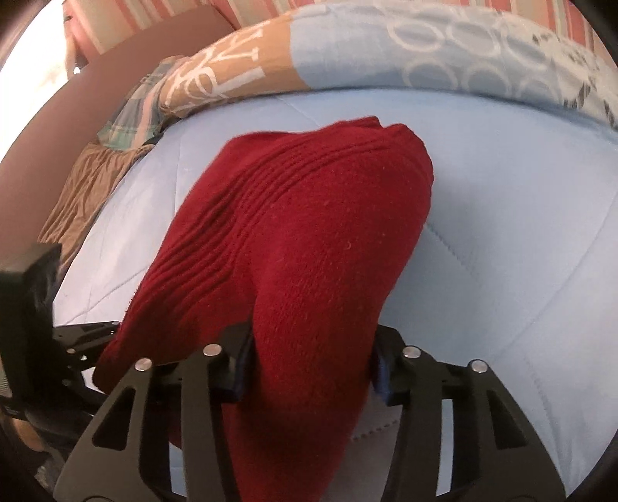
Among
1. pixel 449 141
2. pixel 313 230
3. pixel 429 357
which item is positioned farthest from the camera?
pixel 449 141

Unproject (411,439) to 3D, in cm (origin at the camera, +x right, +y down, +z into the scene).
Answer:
(2.5, 4.7, 4.0)

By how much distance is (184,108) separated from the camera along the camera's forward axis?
1.939 feet

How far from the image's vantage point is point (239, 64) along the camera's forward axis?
38.7 centimetres

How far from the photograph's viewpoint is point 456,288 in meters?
0.140

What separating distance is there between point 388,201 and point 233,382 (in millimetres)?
104

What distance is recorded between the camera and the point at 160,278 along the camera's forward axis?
123mm

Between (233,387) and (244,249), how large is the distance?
0.074 meters

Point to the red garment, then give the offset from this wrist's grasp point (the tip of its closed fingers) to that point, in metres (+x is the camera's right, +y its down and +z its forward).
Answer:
(309, 232), offset (-0.001, -0.043, -0.024)

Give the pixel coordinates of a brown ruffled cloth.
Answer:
(85,185)

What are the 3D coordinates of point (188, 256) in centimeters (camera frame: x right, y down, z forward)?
(-7.2, 0.6, 12.9)

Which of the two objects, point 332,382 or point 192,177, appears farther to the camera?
point 192,177

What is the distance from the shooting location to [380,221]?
0.107 meters

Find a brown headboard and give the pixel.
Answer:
(46, 135)

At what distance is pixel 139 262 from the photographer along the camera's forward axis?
275 millimetres

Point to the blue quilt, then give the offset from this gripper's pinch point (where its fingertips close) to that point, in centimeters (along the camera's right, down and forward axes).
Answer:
(501,193), offset (17.6, -8.5, 3.3)

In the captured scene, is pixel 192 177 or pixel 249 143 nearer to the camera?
pixel 249 143

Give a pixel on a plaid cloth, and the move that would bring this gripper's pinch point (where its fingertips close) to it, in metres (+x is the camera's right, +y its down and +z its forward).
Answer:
[131, 116], offset (-0.713, -0.560, 0.521)

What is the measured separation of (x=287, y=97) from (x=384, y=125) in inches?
10.19

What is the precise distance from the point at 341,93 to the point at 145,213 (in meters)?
0.405

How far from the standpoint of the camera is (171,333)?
0.118 metres

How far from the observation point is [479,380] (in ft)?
0.184
